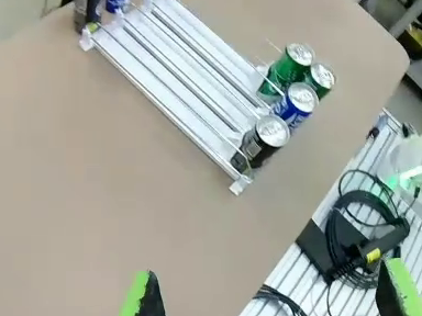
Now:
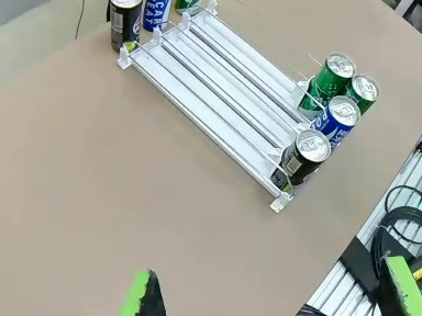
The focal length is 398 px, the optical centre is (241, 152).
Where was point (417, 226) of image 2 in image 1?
[369, 209]
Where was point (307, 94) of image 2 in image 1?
[266, 80]
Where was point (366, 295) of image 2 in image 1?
[321, 276]
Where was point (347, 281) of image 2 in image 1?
[303, 261]
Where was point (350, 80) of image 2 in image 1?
[308, 68]
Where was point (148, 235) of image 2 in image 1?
[111, 218]
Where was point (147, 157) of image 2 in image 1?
[109, 140]
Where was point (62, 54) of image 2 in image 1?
[24, 35]
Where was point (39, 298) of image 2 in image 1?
[5, 284]
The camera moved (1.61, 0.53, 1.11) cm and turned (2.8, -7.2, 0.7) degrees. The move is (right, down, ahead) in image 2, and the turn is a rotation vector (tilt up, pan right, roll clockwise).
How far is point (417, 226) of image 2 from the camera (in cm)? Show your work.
Match in image 1: (369, 209)
Lens distortion: too large to triangulate
Estimated depth ≈ 86.6 cm
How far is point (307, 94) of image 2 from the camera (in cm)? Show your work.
Match in image 1: (266, 80)
Lens distortion: small
Corrected for the turn = (266, 80) rotated by (-2.8, 7.2, -0.7) degrees = (316, 98)
Parallax in x = 316 − 307 = 9 px, too small to triangulate
Estimated depth ≈ 68.2 cm
